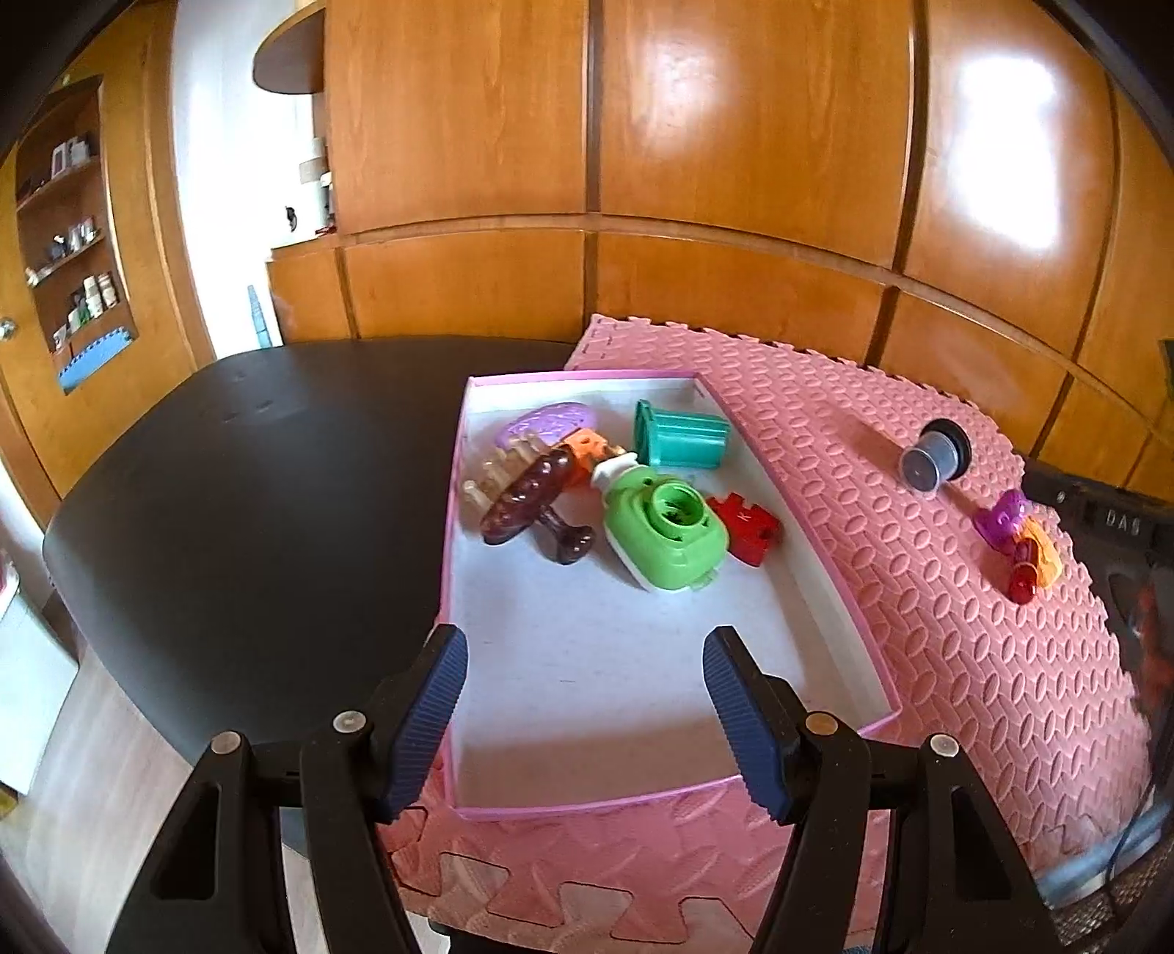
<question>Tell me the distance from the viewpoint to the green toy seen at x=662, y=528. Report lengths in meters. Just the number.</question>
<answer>0.205</answer>
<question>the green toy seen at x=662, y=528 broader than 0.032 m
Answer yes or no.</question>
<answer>Yes</answer>
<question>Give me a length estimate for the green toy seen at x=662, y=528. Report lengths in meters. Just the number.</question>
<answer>0.081</answer>
